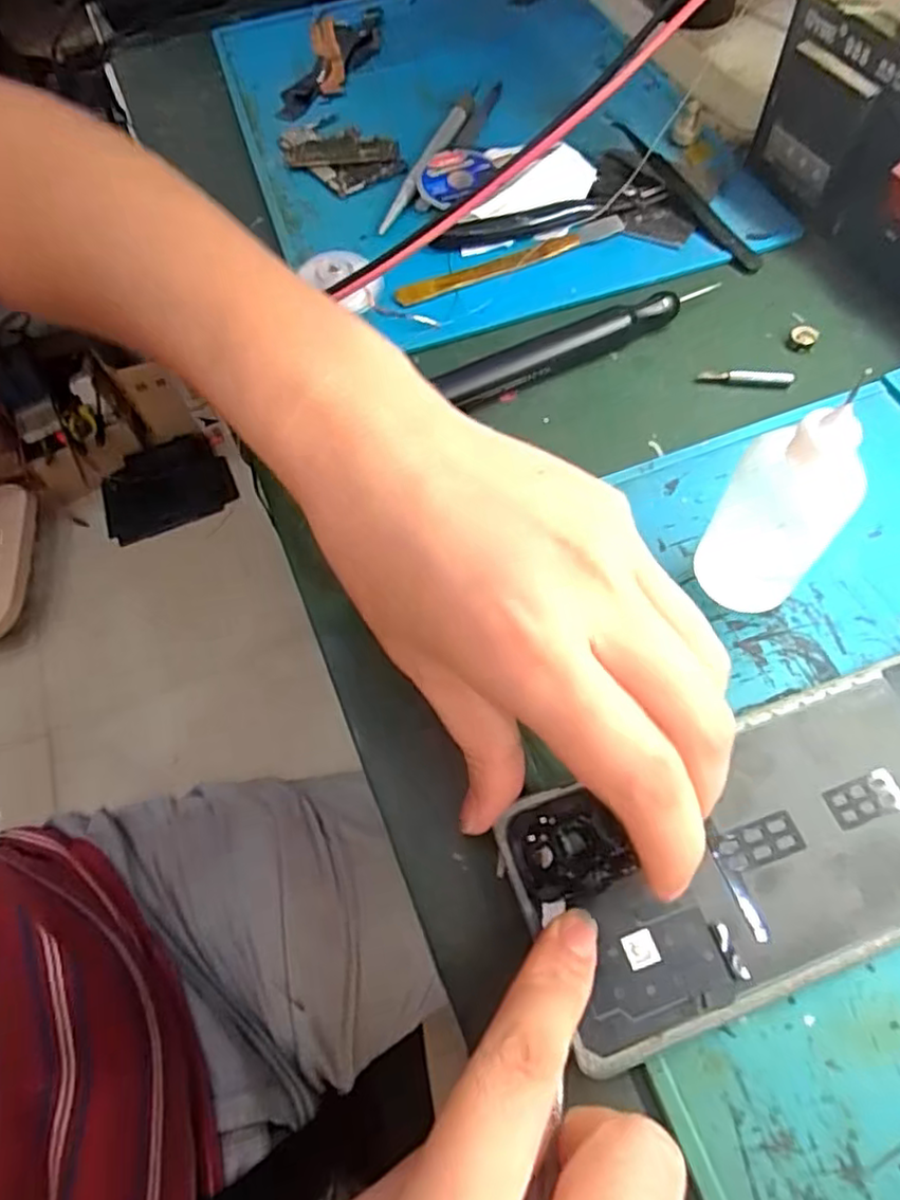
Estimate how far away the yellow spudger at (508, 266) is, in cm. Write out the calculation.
Edge pixels: (396, 301), (623, 222)
Physical span ≈ 12.0 cm
Span in the image = √((623 − 396)² + (301 − 222)²) = 240 px
Focal length ≈ 680 px
Depth = focal length × physical span ÷ span in the image = 680 × 12.0 ÷ 240 = 34.0 cm
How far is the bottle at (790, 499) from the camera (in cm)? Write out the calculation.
Edge pixels: (858, 389), (700, 588)
Physical span ≈ 8.0 cm
Span in the image = √((858 − 700)² + (588 − 389)²) = 254 px
Depth = focal length × physical span ÷ span in the image = 680 × 8.0 ÷ 254 = 21.4 cm
